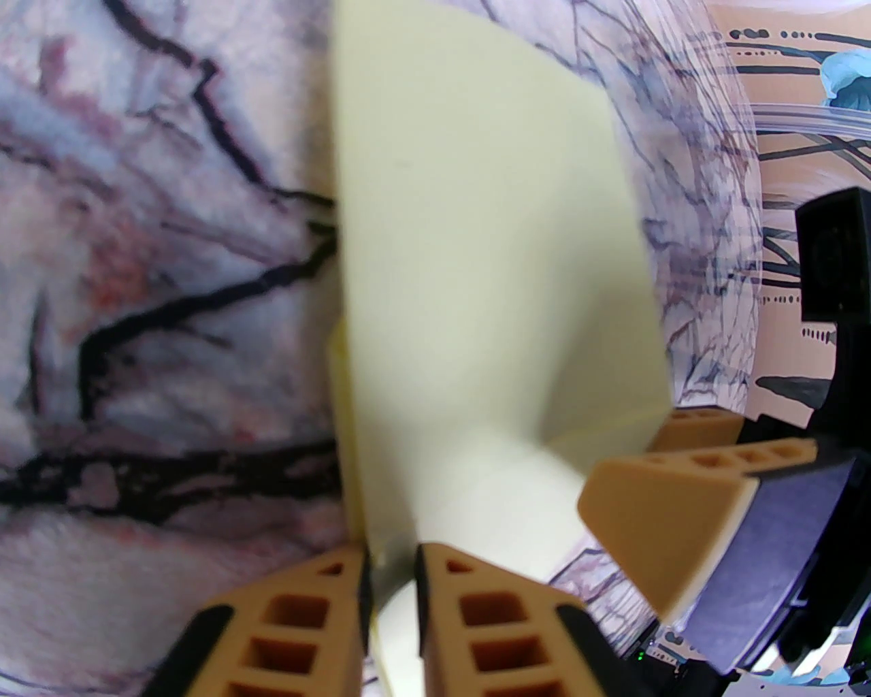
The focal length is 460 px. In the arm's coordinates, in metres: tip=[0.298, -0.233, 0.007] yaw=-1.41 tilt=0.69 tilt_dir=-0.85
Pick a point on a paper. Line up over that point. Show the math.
Paper: pixel (476, 238)
Going straight down, the gripper lands at: (371, 544)
Gap right in the image ≈ 0.027 m
Gap up in the image ≈ 0.066 m
Image right, in the arm's axes = (cos(yaw), sin(yaw)) = (cos(-1.41), sin(-1.41)) = (0.160, -0.987)
Image up, in the arm's axes = (-sin(yaw), cos(yaw)) = (0.987, 0.160)
Move = gap right * image right + gap up * image up = 0.027 * (0.160, -0.987) + 0.066 * (0.987, 0.160) = (0.069, -0.016) m
New position = tip + move = (0.298, -0.233) + (0.069, -0.016) = (0.367, -0.249) m
Distance to move = sqrt(0.069^2 + (-0.016)^2) = 0.071 m
Lined up before moving (within 0.02 m)? 0.071 >= 0.02, so no
